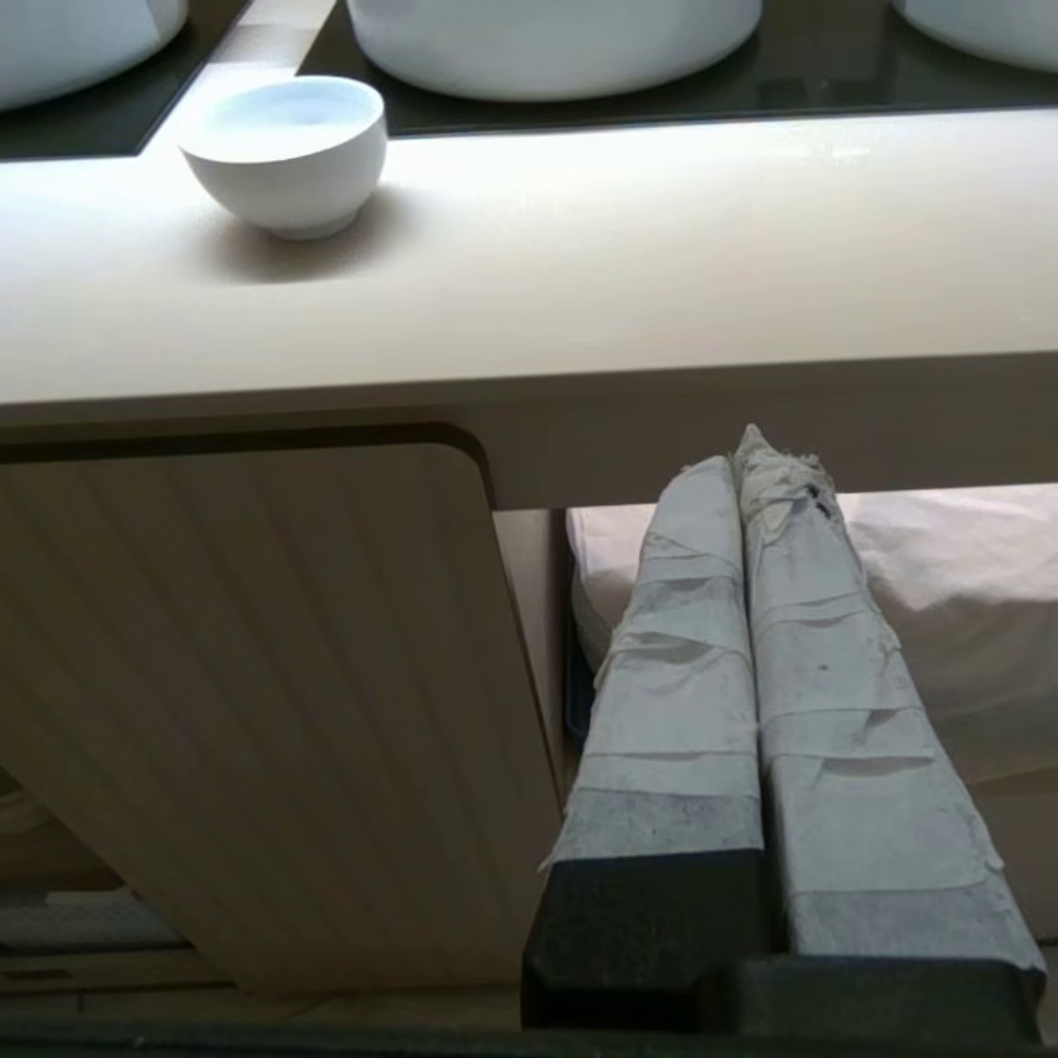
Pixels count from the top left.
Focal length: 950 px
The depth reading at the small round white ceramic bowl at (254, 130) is 54.3cm.
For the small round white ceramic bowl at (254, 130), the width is 10.0cm.
